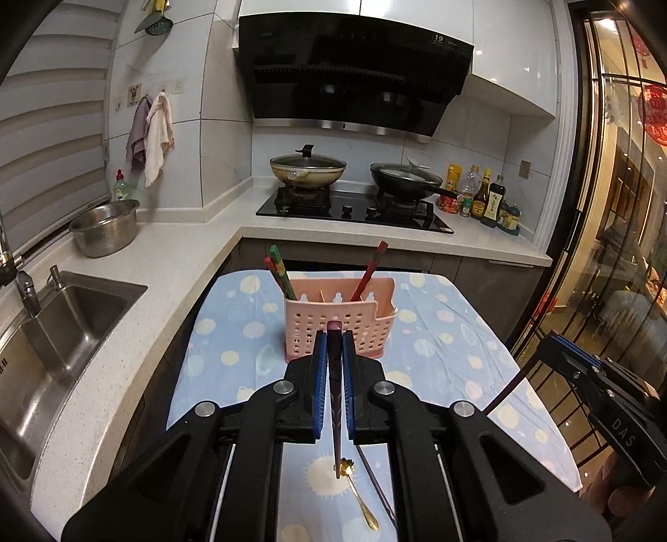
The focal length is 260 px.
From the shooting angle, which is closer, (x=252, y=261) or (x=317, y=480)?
(x=317, y=480)

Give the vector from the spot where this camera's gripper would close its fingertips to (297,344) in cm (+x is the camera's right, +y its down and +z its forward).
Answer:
(-6.0, 8.6, 27.6)

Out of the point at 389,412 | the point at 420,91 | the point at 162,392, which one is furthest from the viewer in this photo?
the point at 420,91

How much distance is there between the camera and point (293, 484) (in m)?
0.246

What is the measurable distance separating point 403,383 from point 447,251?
585 millimetres

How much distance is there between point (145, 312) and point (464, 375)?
639mm

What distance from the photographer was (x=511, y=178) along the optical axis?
3.788 ft

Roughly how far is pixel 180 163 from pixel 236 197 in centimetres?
37.5

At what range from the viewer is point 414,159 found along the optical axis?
4.051 feet

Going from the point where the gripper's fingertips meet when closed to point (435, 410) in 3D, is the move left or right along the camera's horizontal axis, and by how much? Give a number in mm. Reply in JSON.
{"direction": "right", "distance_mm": 33}

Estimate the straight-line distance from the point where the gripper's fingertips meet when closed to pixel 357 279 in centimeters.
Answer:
30.4

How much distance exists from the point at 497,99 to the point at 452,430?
1.453 metres

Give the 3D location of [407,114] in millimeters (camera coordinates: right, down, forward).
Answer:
(345, -733, 1009)

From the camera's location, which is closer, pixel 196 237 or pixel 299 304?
pixel 299 304

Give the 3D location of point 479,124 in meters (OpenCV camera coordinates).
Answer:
(0.823, -0.826, 1.110)

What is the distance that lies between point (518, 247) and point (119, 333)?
138.2 centimetres

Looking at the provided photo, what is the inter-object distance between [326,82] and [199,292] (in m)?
0.968

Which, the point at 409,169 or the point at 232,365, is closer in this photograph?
the point at 232,365

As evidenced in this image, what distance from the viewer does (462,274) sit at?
91.6 centimetres

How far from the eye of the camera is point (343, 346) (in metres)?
0.111

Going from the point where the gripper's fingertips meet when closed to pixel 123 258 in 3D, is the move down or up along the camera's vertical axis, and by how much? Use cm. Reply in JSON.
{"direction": "up", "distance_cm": 7.0}

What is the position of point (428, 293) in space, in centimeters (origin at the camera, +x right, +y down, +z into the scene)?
(26.0, 6.3, 67.3)

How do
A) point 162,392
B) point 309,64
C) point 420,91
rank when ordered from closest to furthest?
1. point 162,392
2. point 309,64
3. point 420,91

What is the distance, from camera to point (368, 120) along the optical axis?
3.500 feet

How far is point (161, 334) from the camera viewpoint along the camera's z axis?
370mm

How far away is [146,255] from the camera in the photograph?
57.8 centimetres

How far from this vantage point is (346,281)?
0.429m
